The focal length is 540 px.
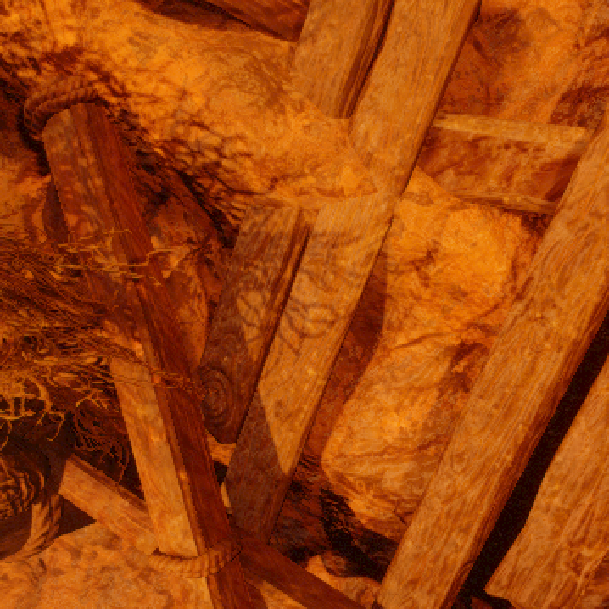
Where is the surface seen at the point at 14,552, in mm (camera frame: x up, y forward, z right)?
(-992, 2207, -1132)

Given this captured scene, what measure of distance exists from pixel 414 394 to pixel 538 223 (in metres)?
0.71

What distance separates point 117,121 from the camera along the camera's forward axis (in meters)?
1.99

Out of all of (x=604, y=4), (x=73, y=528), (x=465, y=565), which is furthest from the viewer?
(x=73, y=528)

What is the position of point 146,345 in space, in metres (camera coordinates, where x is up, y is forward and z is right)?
(-0.14, 1.78, -0.48)

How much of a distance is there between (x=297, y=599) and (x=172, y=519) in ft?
1.60

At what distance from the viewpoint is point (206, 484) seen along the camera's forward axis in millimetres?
1776

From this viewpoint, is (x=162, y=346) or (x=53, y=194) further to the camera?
(x=53, y=194)

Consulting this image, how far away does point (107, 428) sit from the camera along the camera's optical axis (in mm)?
2042

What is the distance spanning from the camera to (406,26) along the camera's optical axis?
5.67ft

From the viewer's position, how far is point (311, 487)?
210cm

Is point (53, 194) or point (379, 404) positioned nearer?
point (379, 404)

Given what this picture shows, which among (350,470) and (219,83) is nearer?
(219,83)

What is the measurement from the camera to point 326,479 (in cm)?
204

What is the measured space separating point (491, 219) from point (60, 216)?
1.52m

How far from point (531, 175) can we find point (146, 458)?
1.48 meters

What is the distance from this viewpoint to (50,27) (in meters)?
1.86

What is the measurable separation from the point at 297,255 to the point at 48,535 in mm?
1525

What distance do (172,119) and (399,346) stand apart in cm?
106

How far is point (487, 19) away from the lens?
1859 mm

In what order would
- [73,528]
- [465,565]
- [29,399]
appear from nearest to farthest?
[465,565]
[29,399]
[73,528]

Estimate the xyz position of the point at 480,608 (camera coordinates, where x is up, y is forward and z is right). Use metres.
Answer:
(-1.21, 1.94, 0.70)

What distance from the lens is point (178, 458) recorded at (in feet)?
5.67
